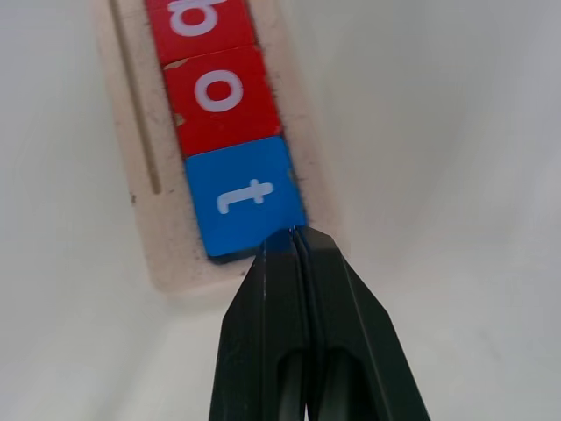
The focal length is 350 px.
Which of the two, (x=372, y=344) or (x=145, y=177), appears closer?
(x=372, y=344)

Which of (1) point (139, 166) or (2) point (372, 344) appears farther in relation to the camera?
(1) point (139, 166)

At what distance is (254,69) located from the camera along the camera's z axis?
11.0 cm

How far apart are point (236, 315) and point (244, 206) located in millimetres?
41

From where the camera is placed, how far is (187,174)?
10.3 cm

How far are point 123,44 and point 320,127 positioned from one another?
69 millimetres

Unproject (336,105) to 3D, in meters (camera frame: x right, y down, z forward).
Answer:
(0.020, -0.034, 0.114)

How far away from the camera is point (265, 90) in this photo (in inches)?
4.29

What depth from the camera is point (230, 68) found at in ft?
0.358

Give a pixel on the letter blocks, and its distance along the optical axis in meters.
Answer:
(229, 149), 0.104 meters

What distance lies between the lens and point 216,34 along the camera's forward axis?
0.111 m

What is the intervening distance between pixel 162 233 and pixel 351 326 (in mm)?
64

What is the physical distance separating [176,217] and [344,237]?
0.052 metres

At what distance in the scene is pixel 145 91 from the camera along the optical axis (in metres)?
0.108

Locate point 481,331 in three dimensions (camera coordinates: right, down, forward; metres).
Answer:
(0.069, 0.041, 0.115)

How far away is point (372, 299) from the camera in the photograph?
6.7cm

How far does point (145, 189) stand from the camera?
0.104m
